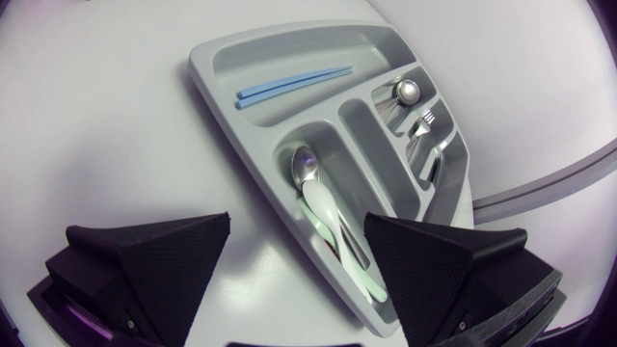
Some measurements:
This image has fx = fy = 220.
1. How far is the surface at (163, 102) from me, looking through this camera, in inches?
5.4 inches.
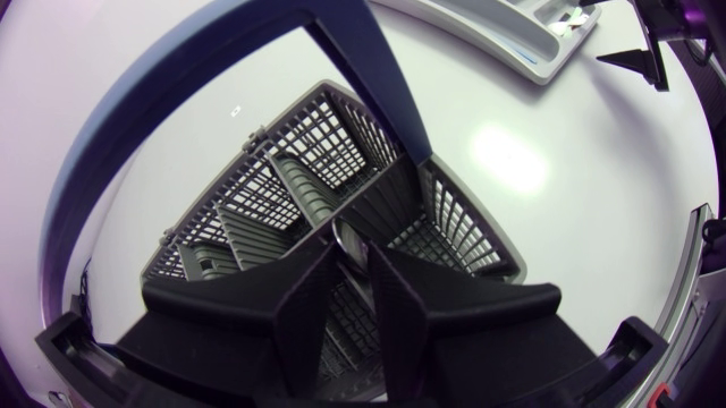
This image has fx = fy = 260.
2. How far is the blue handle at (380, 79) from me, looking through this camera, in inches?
2.3 inches.
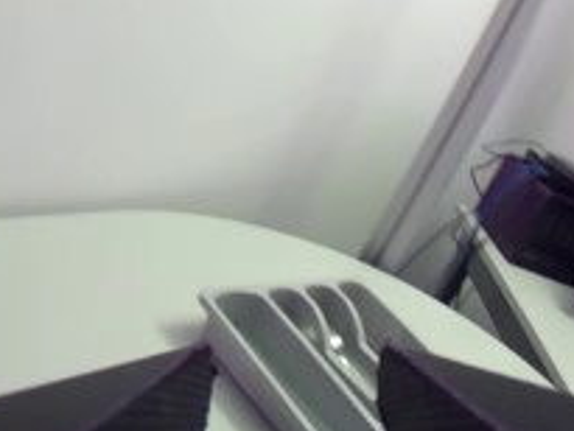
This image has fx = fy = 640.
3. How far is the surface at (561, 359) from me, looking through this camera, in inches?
42.2 inches.
